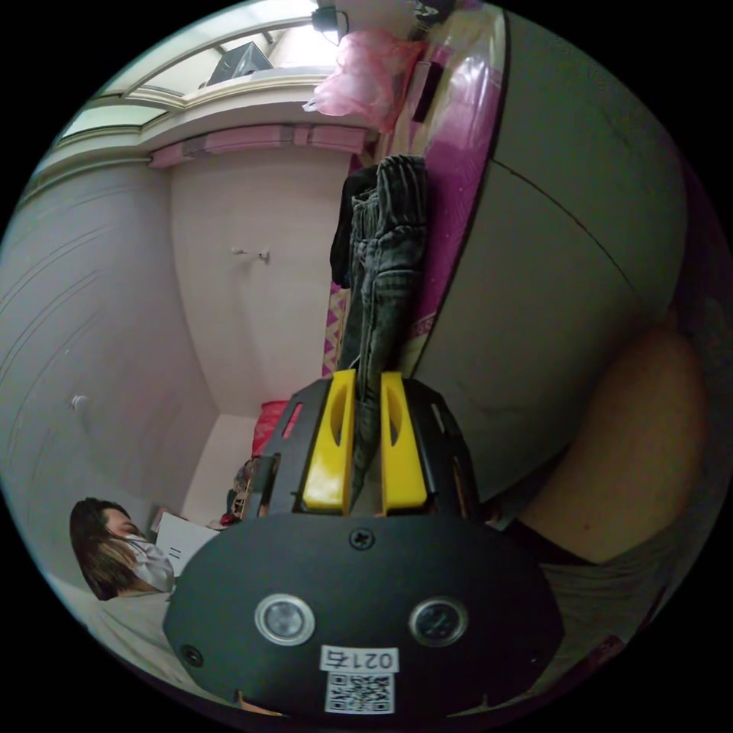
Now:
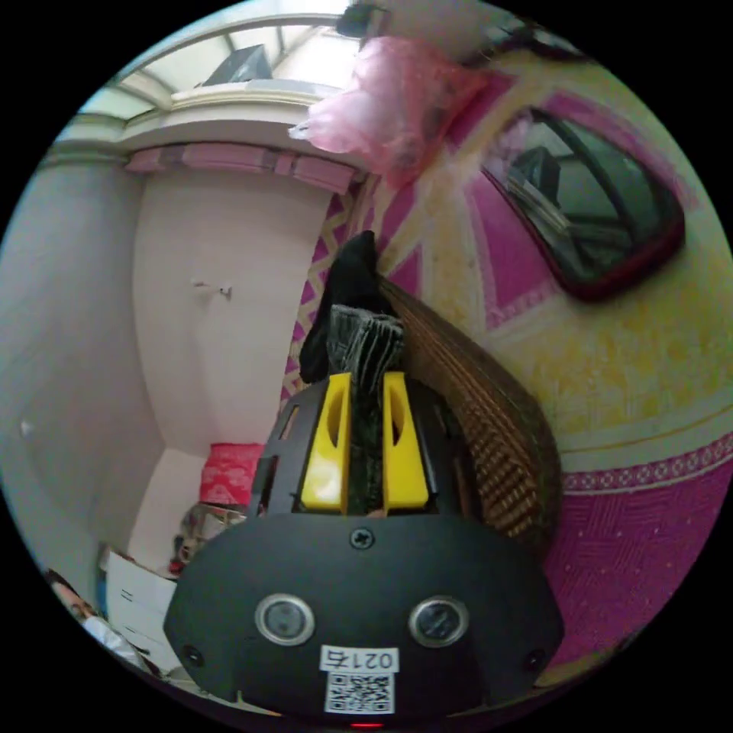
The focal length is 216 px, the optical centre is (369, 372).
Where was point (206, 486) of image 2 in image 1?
[258, 442]
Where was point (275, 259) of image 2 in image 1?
[306, 221]
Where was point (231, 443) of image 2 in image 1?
[281, 400]
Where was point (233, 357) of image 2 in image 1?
[277, 316]
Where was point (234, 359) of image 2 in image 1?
[279, 317]
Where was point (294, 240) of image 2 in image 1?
[321, 200]
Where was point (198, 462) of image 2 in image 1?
[249, 421]
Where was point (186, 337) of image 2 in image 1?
[232, 303]
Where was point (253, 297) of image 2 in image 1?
[290, 257]
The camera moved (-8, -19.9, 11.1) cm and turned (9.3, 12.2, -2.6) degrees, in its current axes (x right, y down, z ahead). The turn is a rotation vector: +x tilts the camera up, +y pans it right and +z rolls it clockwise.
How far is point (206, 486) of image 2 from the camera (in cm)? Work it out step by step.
Same point in image 1: (258, 442)
Lens distortion: too large to triangulate
Depth by eye ~ 236.3 cm
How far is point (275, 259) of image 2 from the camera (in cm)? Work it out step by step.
Same point in image 1: (306, 221)
Lens distortion: too large to triangulate
Depth by eye ~ 170.2 cm
